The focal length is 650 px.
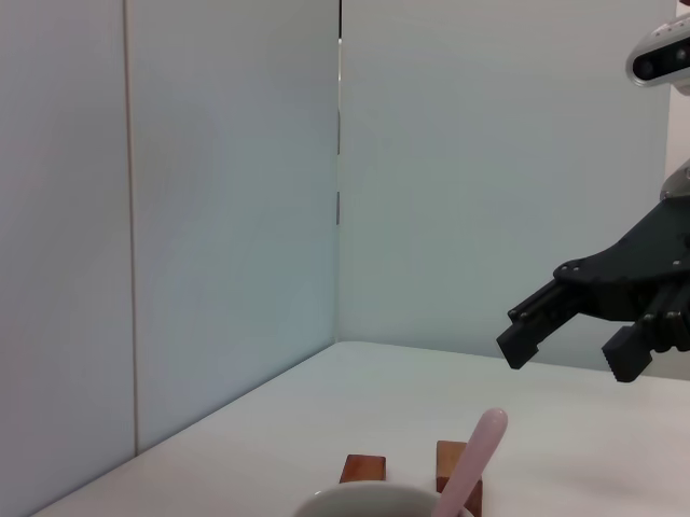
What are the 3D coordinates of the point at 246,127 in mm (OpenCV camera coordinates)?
(-96, -140, 688)

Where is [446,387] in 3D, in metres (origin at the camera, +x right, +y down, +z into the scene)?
(0.122, 0.142, 0.739)

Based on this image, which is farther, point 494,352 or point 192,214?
point 494,352

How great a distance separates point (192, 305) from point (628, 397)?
0.464 m

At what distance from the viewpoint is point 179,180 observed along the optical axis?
59.0 cm

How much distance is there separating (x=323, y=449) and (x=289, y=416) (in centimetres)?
8.8

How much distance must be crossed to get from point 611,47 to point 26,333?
712 millimetres

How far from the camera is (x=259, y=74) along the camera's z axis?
70.7 cm

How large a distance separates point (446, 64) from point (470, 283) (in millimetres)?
292

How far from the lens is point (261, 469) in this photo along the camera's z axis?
535 millimetres

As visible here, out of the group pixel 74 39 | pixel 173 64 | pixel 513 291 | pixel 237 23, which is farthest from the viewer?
pixel 513 291

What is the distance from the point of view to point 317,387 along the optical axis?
0.740m

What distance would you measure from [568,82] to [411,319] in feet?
1.205

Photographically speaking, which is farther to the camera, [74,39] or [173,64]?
[173,64]

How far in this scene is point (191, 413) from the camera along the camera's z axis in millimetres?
626

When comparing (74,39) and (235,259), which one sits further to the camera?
(235,259)

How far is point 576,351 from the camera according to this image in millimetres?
848

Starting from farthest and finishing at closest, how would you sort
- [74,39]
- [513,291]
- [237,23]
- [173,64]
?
[513,291]
[237,23]
[173,64]
[74,39]

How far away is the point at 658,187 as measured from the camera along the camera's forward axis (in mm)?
799

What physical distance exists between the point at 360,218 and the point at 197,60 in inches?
15.02

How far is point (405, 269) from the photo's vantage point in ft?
2.999

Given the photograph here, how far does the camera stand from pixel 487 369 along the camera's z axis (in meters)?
0.804

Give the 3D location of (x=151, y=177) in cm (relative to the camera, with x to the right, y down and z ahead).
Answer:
(-15.6, -7.1, 55.4)
